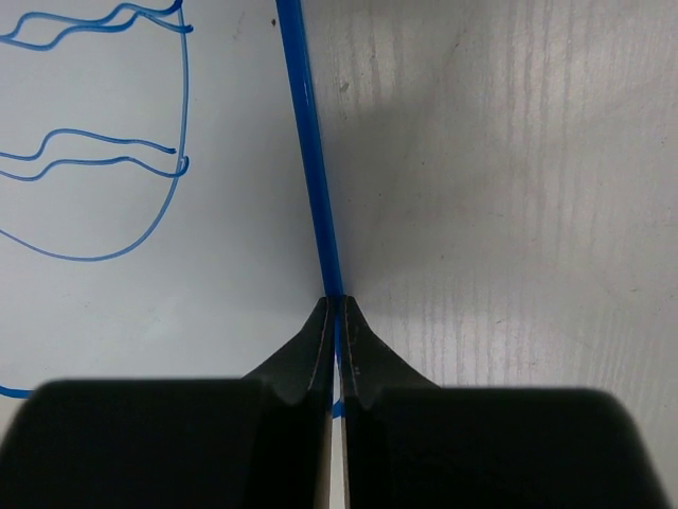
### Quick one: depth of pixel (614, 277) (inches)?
5.1 inches.

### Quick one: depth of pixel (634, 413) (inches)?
5.9 inches.

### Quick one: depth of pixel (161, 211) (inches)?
5.9 inches.

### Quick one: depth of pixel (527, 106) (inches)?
4.4 inches.

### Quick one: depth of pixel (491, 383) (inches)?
6.2 inches.

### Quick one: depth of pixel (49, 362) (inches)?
8.1 inches.

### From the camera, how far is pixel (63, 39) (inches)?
5.0 inches.

